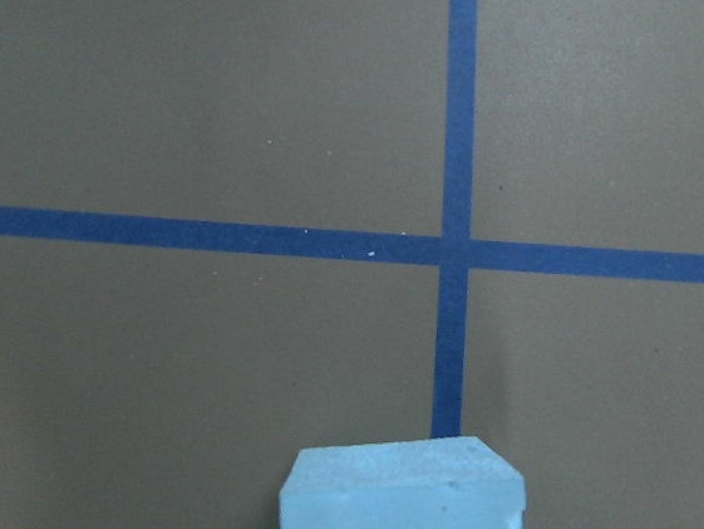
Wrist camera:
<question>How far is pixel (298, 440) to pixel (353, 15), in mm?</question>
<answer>148</answer>
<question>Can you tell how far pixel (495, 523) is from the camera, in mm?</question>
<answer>128</answer>
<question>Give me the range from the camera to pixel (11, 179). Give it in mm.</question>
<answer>201</answer>
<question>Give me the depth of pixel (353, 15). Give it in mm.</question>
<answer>207</answer>
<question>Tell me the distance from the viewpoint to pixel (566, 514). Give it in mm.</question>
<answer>189</answer>
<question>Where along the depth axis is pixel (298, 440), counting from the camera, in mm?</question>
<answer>192</answer>
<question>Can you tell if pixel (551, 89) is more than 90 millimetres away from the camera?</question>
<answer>yep</answer>
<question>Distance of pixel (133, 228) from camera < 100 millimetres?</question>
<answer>nope</answer>
